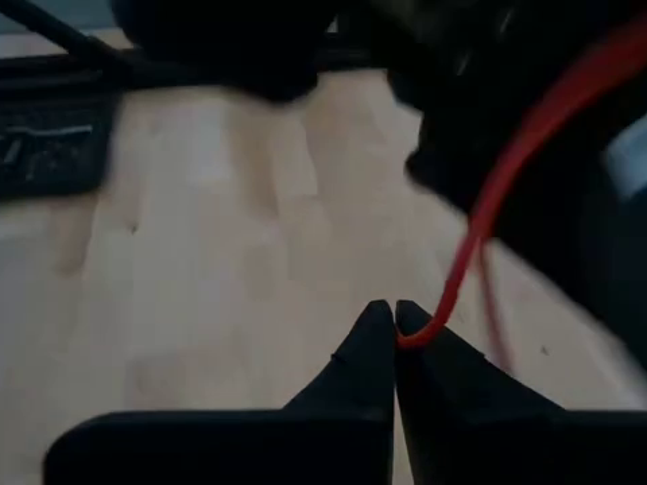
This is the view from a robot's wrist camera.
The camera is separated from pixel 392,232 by 40.8 cm.
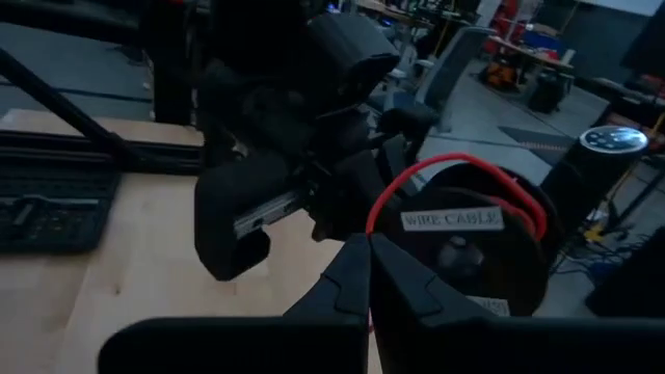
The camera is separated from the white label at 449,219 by 14.1 cm.
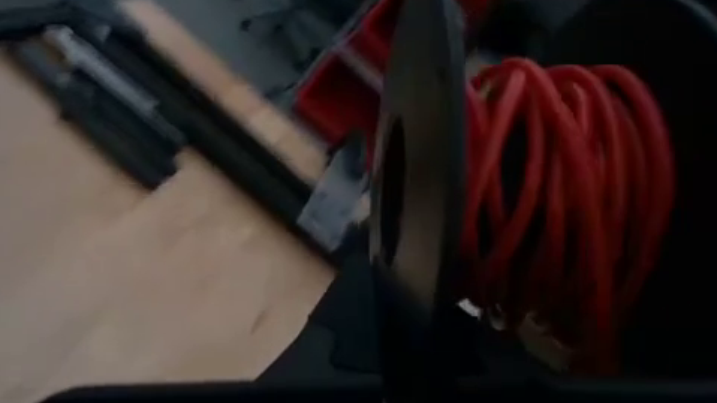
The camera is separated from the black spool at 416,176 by 8.5 cm.
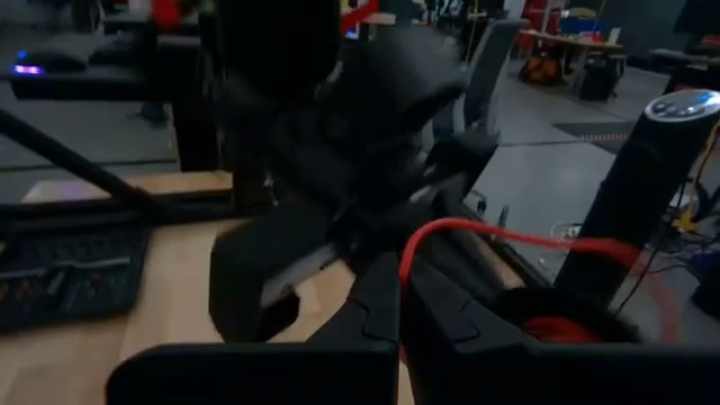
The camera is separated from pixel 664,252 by 205.2 cm.
